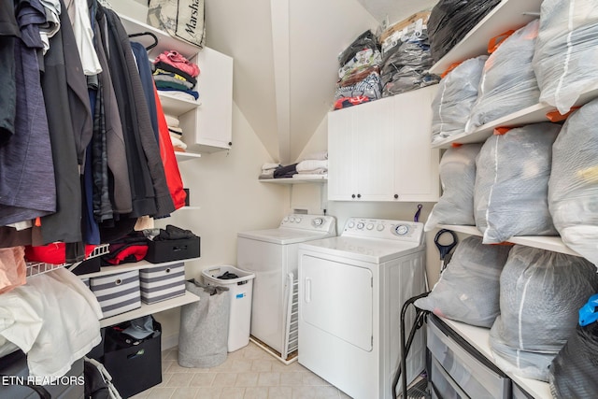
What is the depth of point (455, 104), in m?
1.154
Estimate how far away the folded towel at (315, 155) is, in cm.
239.4
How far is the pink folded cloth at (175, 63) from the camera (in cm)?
182.7
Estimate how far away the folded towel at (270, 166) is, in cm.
282.0
